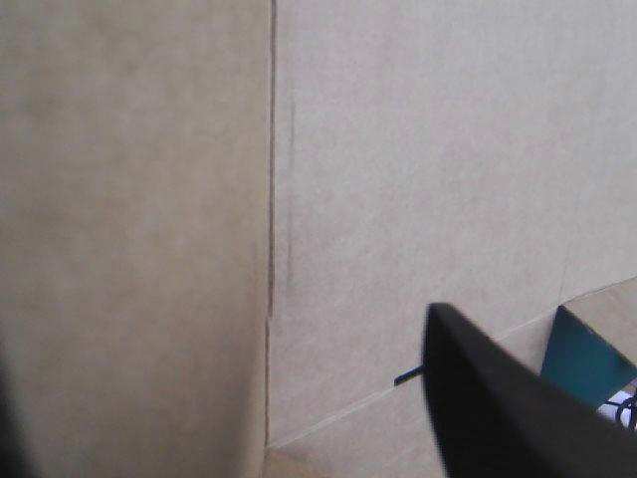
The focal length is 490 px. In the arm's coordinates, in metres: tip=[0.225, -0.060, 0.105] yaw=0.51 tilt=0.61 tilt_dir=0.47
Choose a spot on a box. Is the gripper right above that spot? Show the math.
Box: at (399, 179)
Where the gripper would land: (245, 281)
Offset right in the image ~ 0.065 m
Offset up in the image ~ 0.018 m
Image right, in the arm's axes = (cos(yaw), sin(yaw)) = (cos(0.51), sin(0.51)) = (0.873, 0.488)
Image up, in the arm's axes = (-sin(yaw), cos(yaw)) = (-0.488, 0.873)
Move = offset right * image right + offset up * image up = 0.065 * (0.873, 0.488) + 0.018 * (-0.488, 0.873) = (0.048, 0.047) m
Goal = tip + move = (0.225, -0.060) + (0.048, 0.047) = (0.273, -0.013) m
Length of the move = sqrt(0.048**2 + 0.047**2) = 0.067 m
Lined up (within 0.02 m)? 0.067 >= 0.02, so no
